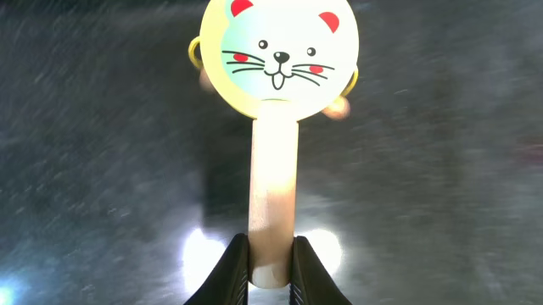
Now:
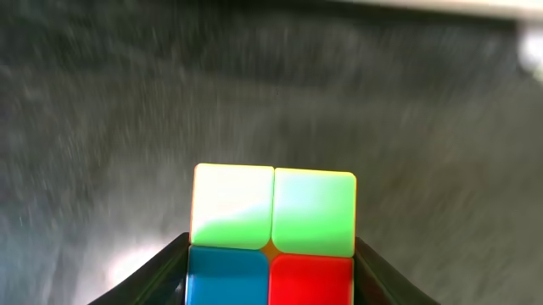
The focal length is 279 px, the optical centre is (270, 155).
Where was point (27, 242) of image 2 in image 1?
[389, 132]
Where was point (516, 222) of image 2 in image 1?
out of view
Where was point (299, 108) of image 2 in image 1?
out of view
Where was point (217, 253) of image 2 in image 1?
moved
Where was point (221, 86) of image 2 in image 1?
out of view
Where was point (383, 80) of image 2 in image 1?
out of view
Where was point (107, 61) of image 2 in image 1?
out of view
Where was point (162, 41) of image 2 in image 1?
out of view
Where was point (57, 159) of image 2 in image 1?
[380, 54]
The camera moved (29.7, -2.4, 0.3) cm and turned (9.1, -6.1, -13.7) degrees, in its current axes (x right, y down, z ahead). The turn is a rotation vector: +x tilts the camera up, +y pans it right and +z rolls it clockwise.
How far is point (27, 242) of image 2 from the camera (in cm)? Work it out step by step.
In image 1: (389, 132)
Lens distortion: small
Without the rotation = (389, 132) rotated by (-9.1, 6.1, 13.7) degrees = (424, 210)
Shift in x = 424 - 27 = 397 px
Pixels from centre = 424 - 270 = 154 px
Depth = (focal length × move right - pixels from centre × move ahead) / shift = (279 × 29.7 - 154 × 0.3) / 397 = (8286.3 - 46.2) / 397 = 8240.1 / 397 = 20.8 cm
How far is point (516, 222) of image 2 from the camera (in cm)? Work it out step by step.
In image 1: out of view, so can't triangulate
Estimated depth ≈ 23.1 cm
